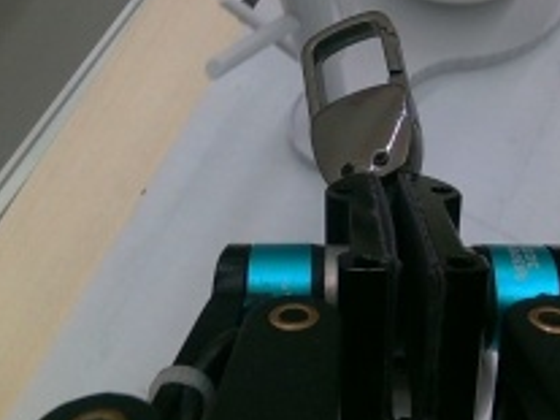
Q: Estimate how far from the lens the shiny metal key clip at (361, 104) is. Answer in centimetres. Answer in a sentence.
A: The distance between the lens and the shiny metal key clip at (361, 104) is 16.0 centimetres.
Q: Let me know the depth of the spot at pixel (520, 9). Answer in centimetres. Answer in a sentence.
A: Along the camera's viewing axis, the spot at pixel (520, 9) is 34.9 centimetres out.
Q: distance from camera to the spot at pixel (445, 147), in centimetres? Answer in a sentence.
A: Relative to the camera, the spot at pixel (445, 147) sits at a depth of 34.7 centimetres.
